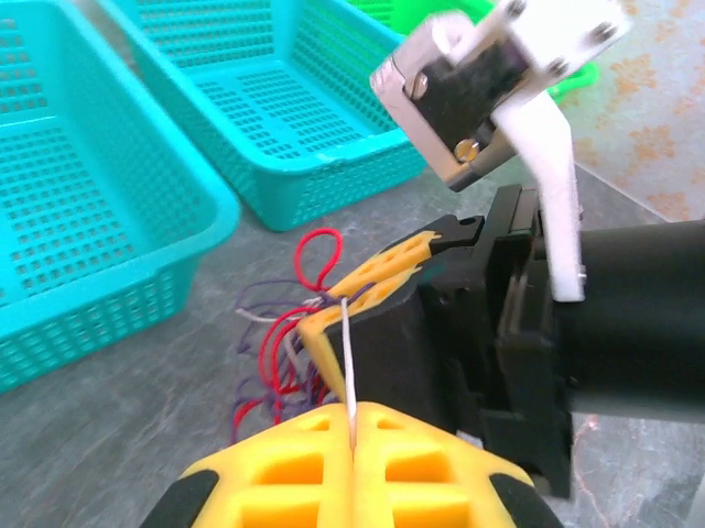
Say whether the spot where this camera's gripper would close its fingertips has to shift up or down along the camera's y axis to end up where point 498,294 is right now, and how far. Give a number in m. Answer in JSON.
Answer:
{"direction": "up", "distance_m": 0.026}

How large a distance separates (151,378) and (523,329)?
26.3cm

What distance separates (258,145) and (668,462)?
45.9 centimetres

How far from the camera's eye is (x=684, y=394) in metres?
0.10

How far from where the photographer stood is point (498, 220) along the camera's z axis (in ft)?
0.47

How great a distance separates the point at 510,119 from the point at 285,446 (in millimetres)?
83

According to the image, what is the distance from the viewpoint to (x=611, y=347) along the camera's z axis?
0.11m

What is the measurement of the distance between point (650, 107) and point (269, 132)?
1.626ft

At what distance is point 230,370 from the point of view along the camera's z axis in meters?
0.30

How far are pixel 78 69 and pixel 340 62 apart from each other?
286 mm

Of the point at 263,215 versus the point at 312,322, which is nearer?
the point at 312,322

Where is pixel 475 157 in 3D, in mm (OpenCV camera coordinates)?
(31, -26, 105)

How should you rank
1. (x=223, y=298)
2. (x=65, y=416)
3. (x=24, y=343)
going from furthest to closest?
(x=223, y=298) > (x=65, y=416) > (x=24, y=343)

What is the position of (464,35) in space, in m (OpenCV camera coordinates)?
(0.026, -0.051, 0.095)

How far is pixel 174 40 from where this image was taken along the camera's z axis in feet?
1.65

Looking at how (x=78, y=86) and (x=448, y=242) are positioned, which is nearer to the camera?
(x=448, y=242)

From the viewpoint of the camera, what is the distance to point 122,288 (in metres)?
0.21

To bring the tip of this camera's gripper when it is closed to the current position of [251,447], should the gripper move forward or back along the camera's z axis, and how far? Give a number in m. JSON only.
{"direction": "back", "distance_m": 0.022}

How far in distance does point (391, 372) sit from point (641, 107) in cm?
62.6

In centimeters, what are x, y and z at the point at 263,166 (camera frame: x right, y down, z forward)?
(-5.5, -6.5, 28.7)

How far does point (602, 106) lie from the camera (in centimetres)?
60.3

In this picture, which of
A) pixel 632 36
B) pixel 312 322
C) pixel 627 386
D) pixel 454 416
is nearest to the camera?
pixel 627 386

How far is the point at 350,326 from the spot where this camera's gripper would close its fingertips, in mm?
44

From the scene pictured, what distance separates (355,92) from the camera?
52.7cm

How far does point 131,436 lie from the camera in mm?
262

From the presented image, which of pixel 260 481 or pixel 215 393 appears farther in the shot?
pixel 215 393

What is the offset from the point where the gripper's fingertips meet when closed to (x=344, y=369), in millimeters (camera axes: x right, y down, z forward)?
(-2, 0, 51)
